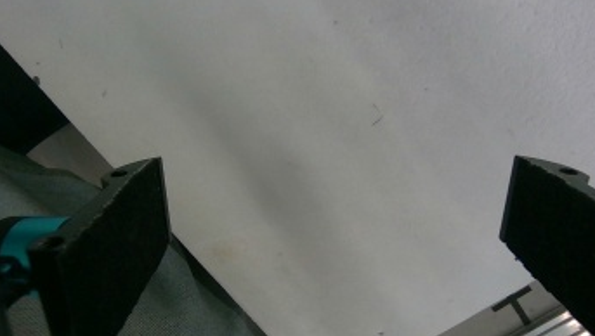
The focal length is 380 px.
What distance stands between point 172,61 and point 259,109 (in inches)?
1.50

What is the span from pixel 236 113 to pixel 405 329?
0.124 m

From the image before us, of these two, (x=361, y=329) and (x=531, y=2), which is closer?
(x=531, y=2)

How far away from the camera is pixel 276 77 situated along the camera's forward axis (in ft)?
0.480

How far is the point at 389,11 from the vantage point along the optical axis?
5.56 inches

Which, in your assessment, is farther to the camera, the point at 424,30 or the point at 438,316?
the point at 438,316

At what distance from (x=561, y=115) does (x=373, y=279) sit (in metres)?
0.104

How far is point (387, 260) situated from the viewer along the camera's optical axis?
16.7cm

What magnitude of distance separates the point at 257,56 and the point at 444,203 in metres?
0.099

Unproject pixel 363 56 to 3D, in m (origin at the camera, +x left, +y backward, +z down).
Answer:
(-0.026, -0.145, -0.043)

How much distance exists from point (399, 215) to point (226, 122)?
0.083 m

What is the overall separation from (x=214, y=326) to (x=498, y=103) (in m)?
0.157

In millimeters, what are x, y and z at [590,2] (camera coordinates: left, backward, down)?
(-112, -142, -63)

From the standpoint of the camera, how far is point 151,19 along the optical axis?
0.140 meters

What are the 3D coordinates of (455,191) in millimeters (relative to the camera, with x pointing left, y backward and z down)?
(-67, -160, 10)

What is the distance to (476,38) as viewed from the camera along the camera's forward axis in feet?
0.474

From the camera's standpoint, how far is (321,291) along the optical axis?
170 mm

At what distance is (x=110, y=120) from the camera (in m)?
0.149

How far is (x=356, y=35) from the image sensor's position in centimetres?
14.3

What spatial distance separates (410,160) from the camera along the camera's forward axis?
0.512 feet

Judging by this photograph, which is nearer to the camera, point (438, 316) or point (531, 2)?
point (531, 2)
